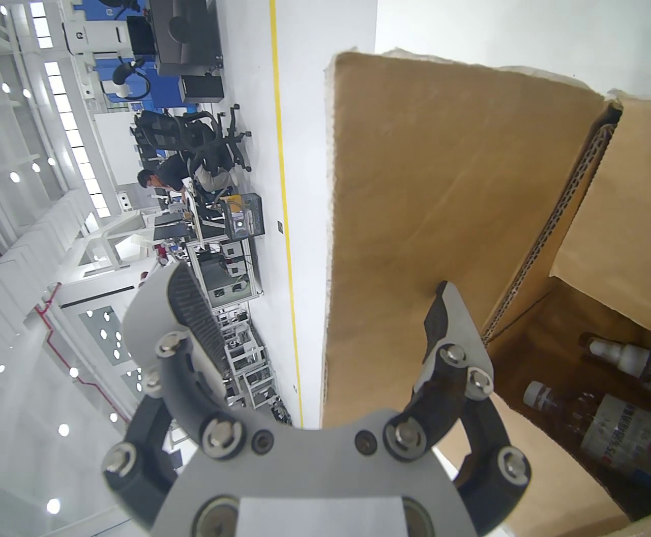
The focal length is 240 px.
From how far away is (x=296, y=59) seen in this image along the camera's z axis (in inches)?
59.22

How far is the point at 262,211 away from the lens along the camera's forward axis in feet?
9.16

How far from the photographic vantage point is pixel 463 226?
10.2 centimetres

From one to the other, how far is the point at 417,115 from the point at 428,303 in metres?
0.08

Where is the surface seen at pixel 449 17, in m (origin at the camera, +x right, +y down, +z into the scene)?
(0.152, -0.290, 0.251)

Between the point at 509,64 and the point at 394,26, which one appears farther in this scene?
the point at 394,26

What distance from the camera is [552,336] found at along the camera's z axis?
10.32 inches

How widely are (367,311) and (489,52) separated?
1.051ft

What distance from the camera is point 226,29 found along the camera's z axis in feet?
7.49

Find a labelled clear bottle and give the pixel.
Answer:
[584,422]

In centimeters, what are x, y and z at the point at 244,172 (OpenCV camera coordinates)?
(-88.9, -119.8, 294.4)

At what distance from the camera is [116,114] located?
4251 millimetres

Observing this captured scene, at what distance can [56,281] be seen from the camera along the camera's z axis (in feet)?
15.33

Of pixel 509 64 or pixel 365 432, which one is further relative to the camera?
pixel 509 64

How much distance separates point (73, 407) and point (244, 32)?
7.02 metres

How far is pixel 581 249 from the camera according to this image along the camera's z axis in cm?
13.6

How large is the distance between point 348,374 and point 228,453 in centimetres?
9.0
